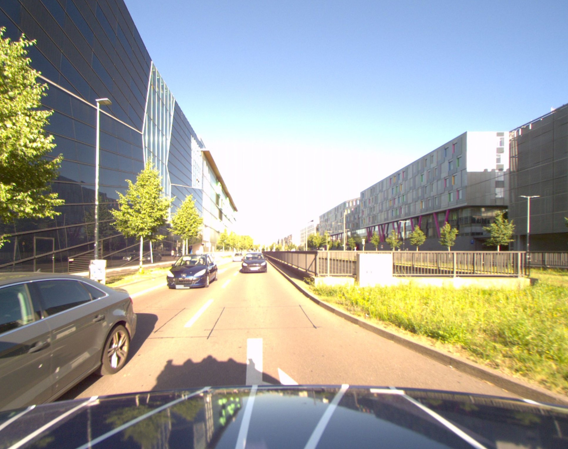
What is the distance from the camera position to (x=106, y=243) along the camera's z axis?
19.4 meters

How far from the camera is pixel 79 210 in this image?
16.3 meters

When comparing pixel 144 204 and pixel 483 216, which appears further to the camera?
pixel 483 216

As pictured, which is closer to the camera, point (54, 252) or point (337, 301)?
point (337, 301)

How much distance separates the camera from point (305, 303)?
26.7 ft

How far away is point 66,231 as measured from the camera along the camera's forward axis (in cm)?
1505

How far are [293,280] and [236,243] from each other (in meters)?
56.0

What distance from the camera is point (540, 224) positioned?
48182mm

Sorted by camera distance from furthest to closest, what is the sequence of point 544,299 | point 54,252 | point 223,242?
1. point 223,242
2. point 54,252
3. point 544,299

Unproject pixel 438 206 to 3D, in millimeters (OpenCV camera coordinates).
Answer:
(38446, -4127, 73950)

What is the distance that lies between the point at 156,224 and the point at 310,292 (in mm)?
11822

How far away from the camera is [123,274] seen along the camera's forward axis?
55.2 feet

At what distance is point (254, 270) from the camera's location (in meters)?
17.8

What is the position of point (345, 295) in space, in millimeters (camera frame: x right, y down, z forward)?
(1857, 2237, 8433)

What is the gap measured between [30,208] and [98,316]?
273 inches

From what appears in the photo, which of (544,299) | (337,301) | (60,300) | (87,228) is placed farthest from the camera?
(87,228)

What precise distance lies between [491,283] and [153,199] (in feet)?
57.8

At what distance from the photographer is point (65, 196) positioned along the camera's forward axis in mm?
15229

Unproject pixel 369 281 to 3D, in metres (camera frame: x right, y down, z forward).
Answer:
(2.98, 2.08, 9.84)

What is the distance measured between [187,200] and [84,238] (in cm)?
1117

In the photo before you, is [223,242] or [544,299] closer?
[544,299]

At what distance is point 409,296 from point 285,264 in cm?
1355

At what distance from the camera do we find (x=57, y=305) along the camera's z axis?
9.35 feet
